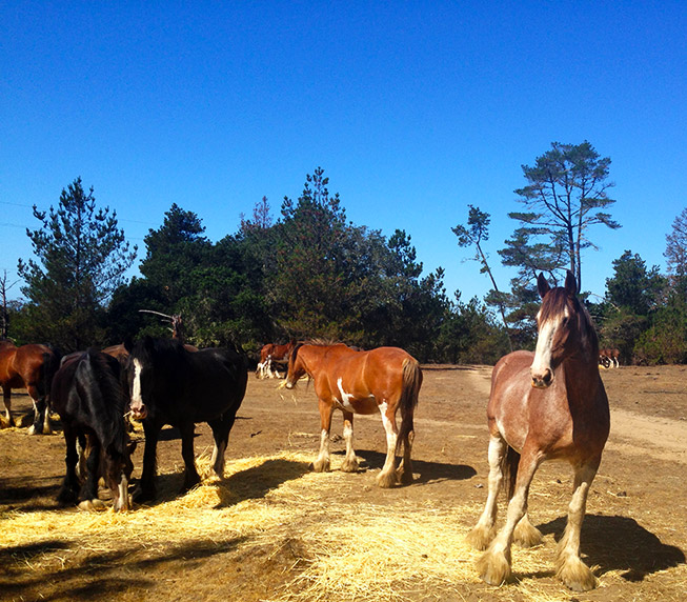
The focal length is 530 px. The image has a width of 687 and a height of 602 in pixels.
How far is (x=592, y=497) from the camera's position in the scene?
262 inches

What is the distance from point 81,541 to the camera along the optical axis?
489 cm

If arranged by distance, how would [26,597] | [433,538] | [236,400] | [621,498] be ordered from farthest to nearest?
1. [236,400]
2. [621,498]
3. [433,538]
4. [26,597]

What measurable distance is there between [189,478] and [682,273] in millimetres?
49673

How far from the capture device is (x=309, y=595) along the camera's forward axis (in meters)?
3.85

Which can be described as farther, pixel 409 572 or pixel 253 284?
pixel 253 284

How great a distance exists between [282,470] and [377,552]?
11.8ft

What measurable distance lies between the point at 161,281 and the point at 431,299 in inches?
789

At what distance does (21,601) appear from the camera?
373 cm

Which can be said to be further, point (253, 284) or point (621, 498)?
point (253, 284)

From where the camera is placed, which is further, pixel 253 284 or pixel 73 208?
pixel 253 284

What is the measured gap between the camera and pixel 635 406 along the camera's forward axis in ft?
51.9

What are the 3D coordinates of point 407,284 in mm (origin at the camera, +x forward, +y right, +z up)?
(35000, 4267, 1084)

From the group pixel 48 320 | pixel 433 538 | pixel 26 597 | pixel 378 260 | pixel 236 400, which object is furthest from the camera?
pixel 378 260

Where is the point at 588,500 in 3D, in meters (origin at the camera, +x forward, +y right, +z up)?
(6.51, 3.03, -2.46)

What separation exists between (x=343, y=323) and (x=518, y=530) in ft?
78.6

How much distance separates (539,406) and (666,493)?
13.5 feet

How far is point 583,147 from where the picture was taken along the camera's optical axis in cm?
3853

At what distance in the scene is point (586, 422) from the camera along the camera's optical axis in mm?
4039

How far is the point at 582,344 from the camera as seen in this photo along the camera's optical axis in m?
3.99

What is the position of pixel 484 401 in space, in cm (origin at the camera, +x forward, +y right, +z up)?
(1781, 477, -340)

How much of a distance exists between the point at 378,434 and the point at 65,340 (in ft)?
74.7

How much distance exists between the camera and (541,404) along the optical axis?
416cm
